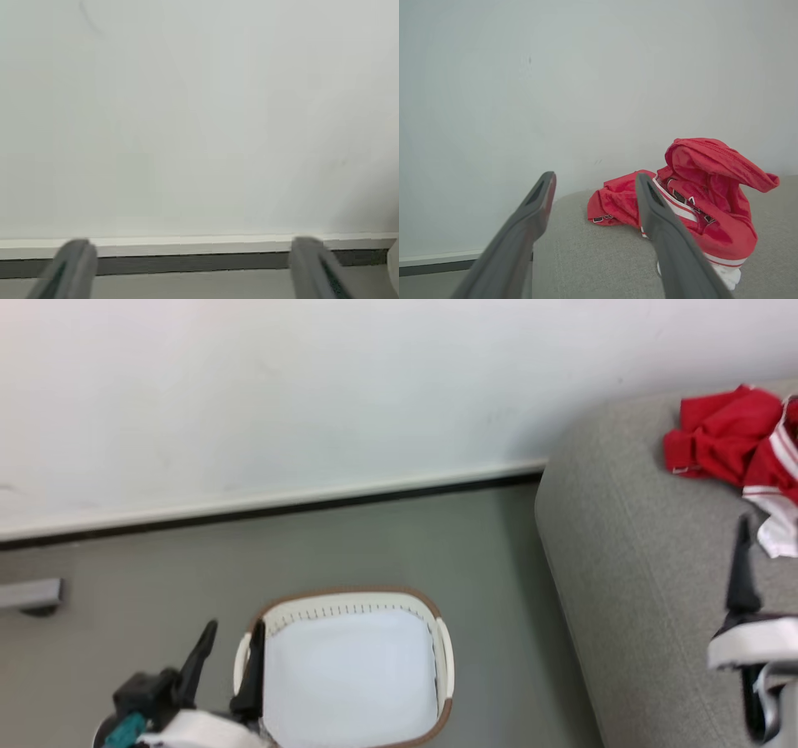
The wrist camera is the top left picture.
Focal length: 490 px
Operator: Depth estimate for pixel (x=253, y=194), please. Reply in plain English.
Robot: The camera is separated from pixel (x=253, y=194) by 68.5 centimeters.
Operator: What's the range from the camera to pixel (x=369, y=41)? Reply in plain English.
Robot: The image puts pixel (x=369, y=41) at a depth of 59.0 centimeters.
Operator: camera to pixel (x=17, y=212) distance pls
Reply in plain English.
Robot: The distance from the camera to pixel (x=17, y=212) comes out to 60.3 centimeters.
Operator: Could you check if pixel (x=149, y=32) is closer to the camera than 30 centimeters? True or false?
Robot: false
